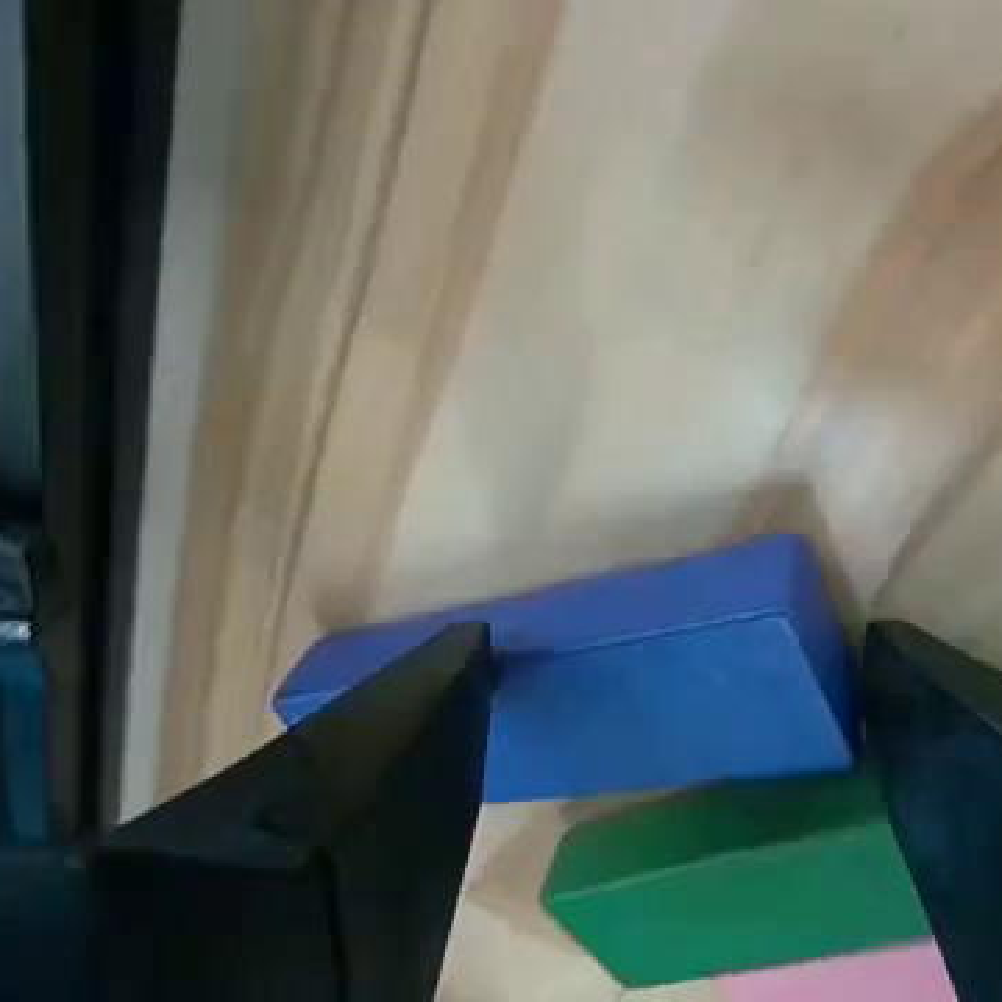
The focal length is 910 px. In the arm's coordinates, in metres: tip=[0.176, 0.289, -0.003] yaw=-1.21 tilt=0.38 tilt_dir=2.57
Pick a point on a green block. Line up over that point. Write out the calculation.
Green block: at (738, 878)
Going straight down, the gripper lands at: (687, 666)
Gap right in the image ≈ 0.010 m
Gap up in the image ≈ -0.024 m
Image right, in the arm's axes = (cos(yaw), sin(yaw)) = (cos(-1.21), sin(-1.21)) = (0.353, -0.936)
Image up, in the arm's axes = (-sin(yaw), cos(yaw)) = (0.936, 0.353)
Move = gap right × image right + gap up × image up = 0.010 × (0.353, -0.936) + (-0.024) × (0.936, 0.353) = (-0.019, -0.018) m
New position = tip + move = (0.176, 0.289) + (-0.019, -0.018) = (0.157, 0.271) m
Distance to move = √((-0.019)² + (-0.018)²) = 0.026 m
Lined up before the move (within 0.02 m)? 0.026 ≥ 0.02, so no
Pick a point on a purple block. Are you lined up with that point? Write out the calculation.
Purple block: at (599, 683)
Going straight down, the gripper lands at: (687, 666)
Gap right in the image ≈ -0.009 m
Gap up in the image ≈ 0.001 m
Image right, in the arm's axes = (cos(yaw), sin(yaw)) = (cos(-1.21), sin(-1.21)) = (0.353, -0.936)
Image up, in the arm's axes = (-sin(yaw), cos(yaw)) = (0.936, 0.353)
Move = gap right × image right + gap up × image up = -0.009 × (0.353, -0.936) + 0.001 × (0.936, 0.353) = (-0.002, 0.009) m
New position = tip + move = (0.176, 0.289) + (-0.002, 0.009) = (0.174, 0.298) m
Distance to move = √((-0.002)² + 0.009²) = 0.009 m
Lined up (within 0.02 m)? 0.009 < 0.02, so yes
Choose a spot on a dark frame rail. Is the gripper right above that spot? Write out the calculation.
Dark frame rail: at (73, 418)
Going straight down, the gripper lands at: (687, 666)
Gap right in the image ≈ -0.084 m
Gap up in the image ≈ 0.021 m
Image right, in the arm's axes = (cos(yaw), sin(yaw)) = (cos(-1.21), sin(-1.21)) = (0.353, -0.936)
Image up, in the arm's axes = (-sin(yaw), cos(yaw)) = (0.936, 0.353)
Move = gap right × image right + gap up × image up = -0.084 × (0.353, -0.936) + 0.021 × (0.936, 0.353) = (-0.010, 0.086) m
New position = tip + move = (0.176, 0.289) + (-0.010, 0.086) = (0.166, 0.375) m
Distance to move = √((-0.010)² + 0.086²) = 0.087 m
Lined up (within 0.02 m)? 0.087 ≥ 0.02, so no
